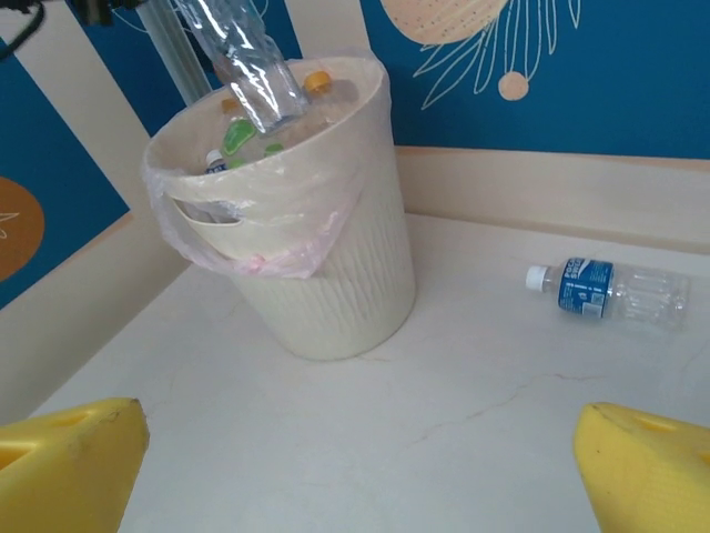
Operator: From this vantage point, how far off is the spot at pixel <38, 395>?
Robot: 27.9 inches.
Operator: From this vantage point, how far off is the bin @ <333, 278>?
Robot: 17.9 inches.
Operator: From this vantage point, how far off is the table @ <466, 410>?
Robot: 18.4 inches.
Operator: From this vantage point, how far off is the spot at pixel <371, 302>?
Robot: 19.9 inches.
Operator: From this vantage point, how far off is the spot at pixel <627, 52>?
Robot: 17.3 inches.
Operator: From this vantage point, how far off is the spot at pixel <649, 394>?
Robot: 16.8 inches.
